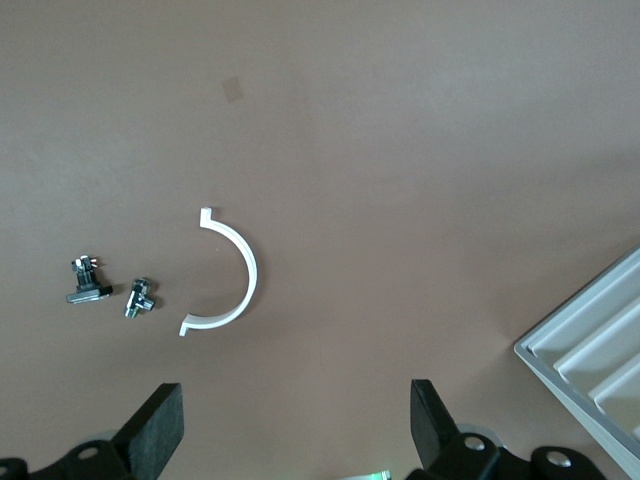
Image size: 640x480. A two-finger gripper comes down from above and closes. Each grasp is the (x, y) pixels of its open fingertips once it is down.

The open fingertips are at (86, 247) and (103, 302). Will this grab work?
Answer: Yes

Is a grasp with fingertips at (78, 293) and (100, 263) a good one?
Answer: No

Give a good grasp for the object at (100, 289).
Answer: [[67, 286], [111, 272]]

